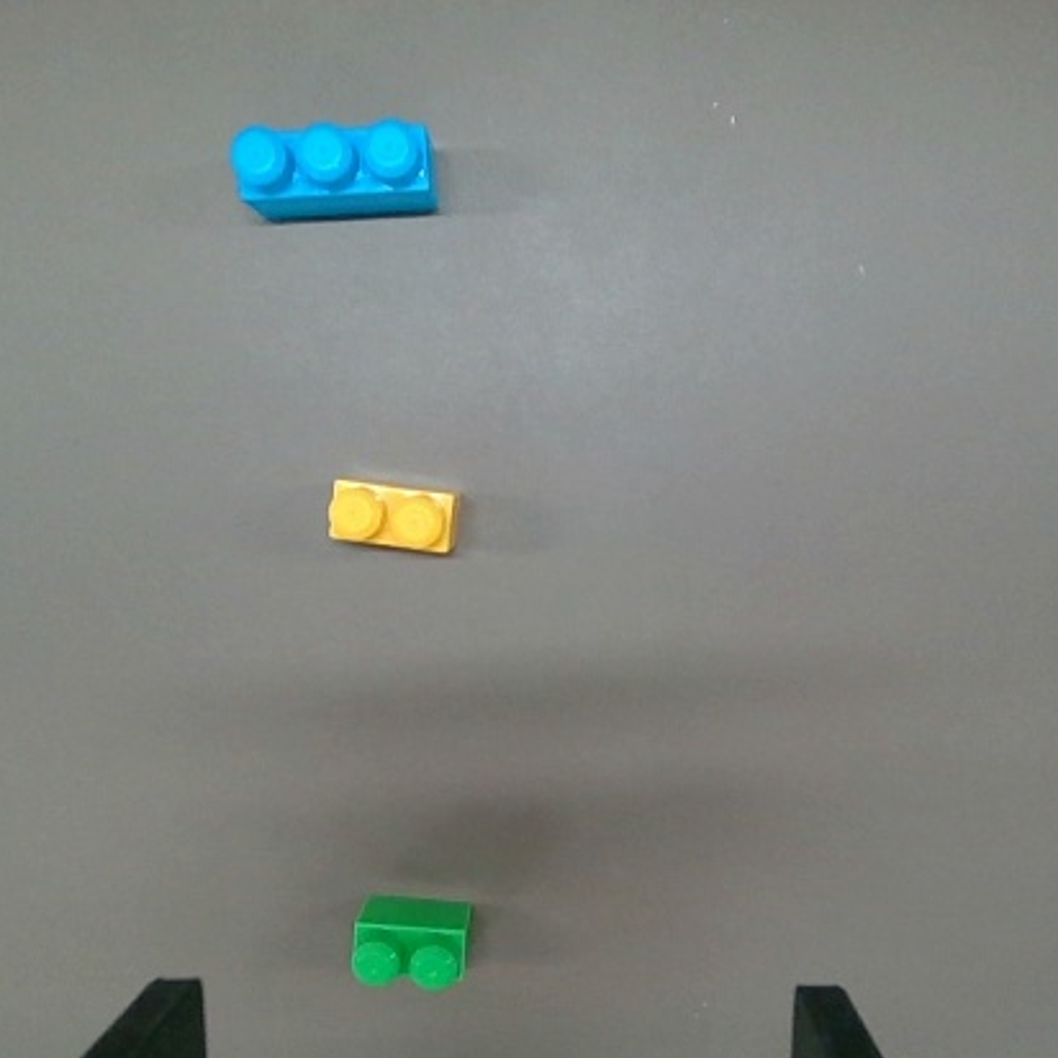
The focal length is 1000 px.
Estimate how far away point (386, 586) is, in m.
0.561
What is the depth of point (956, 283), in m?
0.533
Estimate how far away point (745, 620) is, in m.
0.566
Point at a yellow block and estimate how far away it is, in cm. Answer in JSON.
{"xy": [381, 514], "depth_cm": 51.8}
